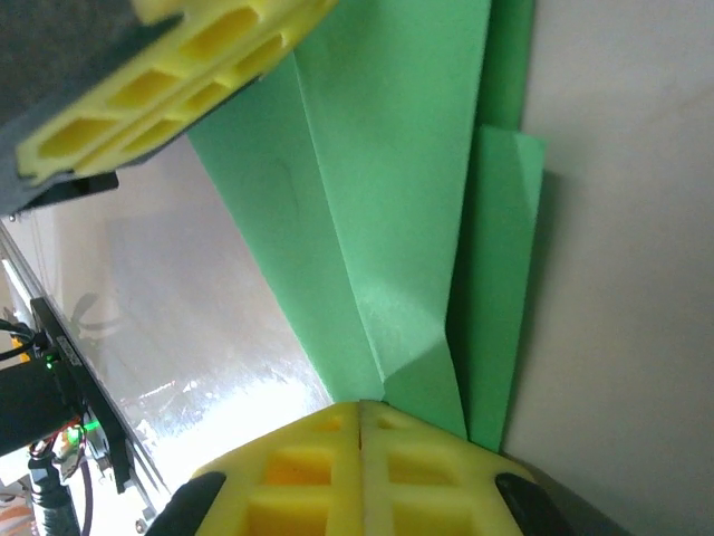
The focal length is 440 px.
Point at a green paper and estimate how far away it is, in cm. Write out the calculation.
Location: (492, 268)
Opposite edges: (453, 283), (525, 293)
Size in pixels = sqrt((525 - 453)^2 + (293 - 283)^2) = 73 px
Real size: about 1.1 cm
Depth = focal length * real size / size in pixels = 440 * 1.1 / 73 = 6.6 cm
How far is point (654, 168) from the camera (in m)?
0.047
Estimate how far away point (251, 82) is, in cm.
8.4
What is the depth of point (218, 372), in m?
0.148
